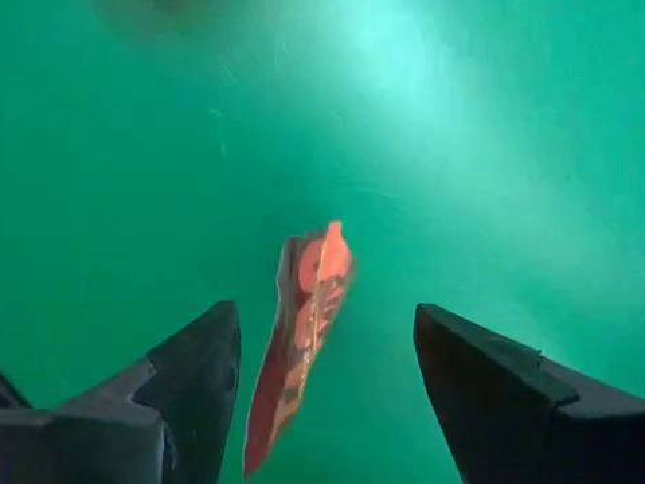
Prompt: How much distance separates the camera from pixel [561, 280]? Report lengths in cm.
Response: 24.1 cm

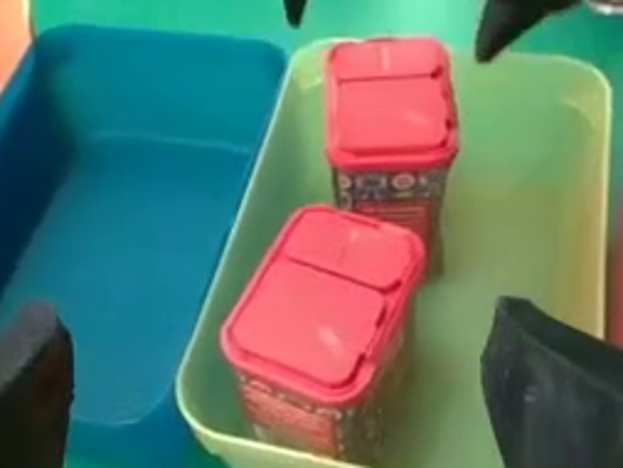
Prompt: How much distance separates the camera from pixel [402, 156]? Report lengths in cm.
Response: 28.7 cm

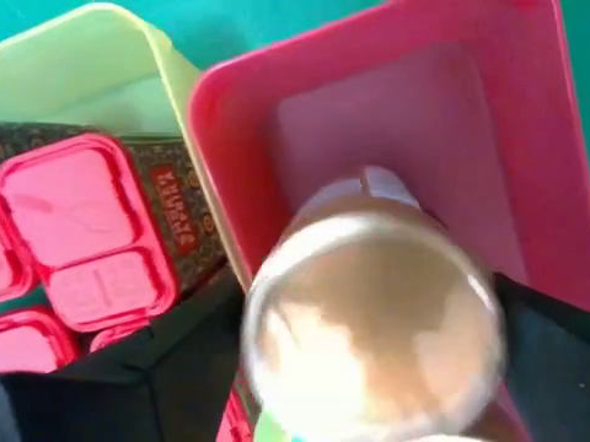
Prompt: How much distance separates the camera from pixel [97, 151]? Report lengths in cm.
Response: 13.1 cm

